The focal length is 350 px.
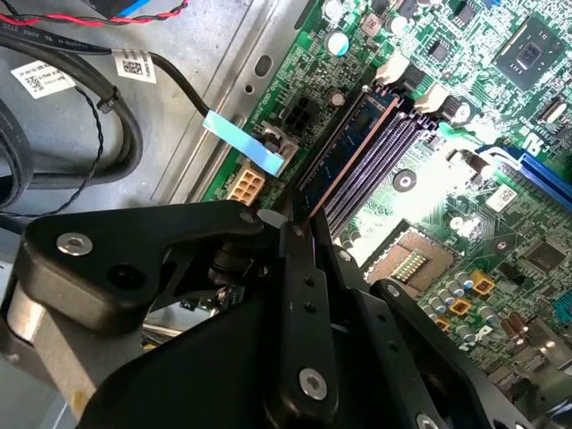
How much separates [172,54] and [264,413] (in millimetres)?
146

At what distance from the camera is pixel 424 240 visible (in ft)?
0.633

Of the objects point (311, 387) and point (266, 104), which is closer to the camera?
point (311, 387)

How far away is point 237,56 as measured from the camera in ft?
0.506

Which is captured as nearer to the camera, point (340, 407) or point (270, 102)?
point (340, 407)

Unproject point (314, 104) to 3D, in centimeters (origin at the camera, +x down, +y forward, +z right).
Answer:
(-4.6, 14.7, 1.2)

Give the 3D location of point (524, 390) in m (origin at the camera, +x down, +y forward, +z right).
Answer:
(0.114, 0.227, 0.155)

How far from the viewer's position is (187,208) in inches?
3.82

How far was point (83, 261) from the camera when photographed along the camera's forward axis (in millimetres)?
66

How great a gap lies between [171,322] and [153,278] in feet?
0.561

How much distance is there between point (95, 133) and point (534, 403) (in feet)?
0.934

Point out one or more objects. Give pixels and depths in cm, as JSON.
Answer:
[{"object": "ram", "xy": [344, 147], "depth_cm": 14.0}]

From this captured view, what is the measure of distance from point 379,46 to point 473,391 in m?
0.126

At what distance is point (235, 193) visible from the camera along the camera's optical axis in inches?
6.31

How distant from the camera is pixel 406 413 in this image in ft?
0.203

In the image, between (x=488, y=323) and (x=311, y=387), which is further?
(x=488, y=323)

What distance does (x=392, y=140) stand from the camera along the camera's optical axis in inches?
6.23

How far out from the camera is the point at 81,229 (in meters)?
0.072
